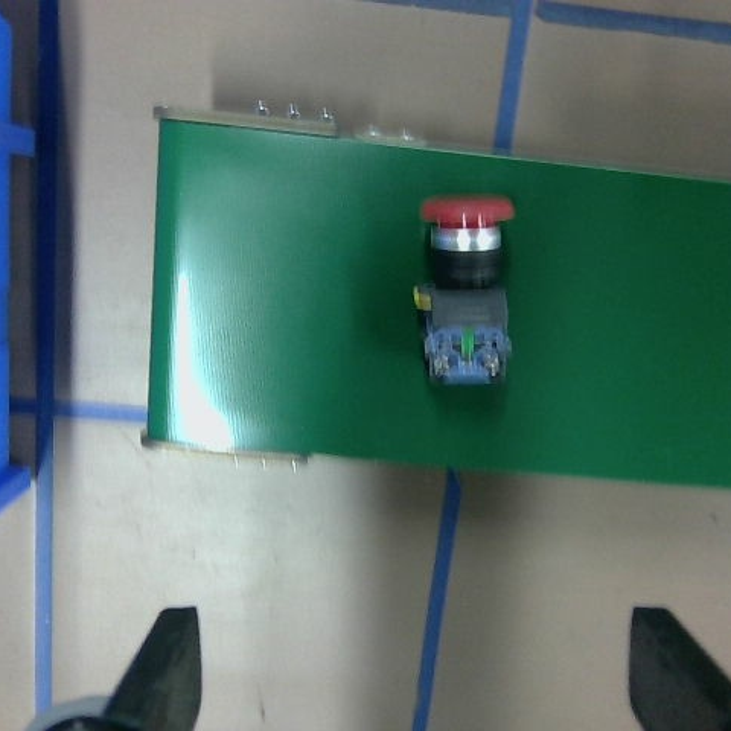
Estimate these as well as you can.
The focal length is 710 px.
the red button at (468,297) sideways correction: 3.2 cm to the right
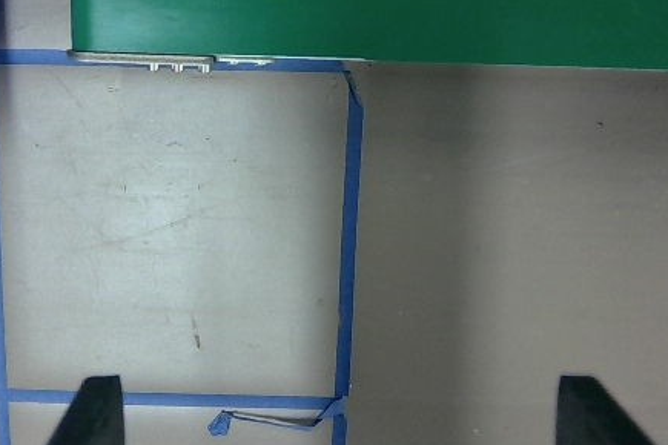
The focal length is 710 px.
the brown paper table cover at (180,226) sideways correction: 8.9 cm to the left
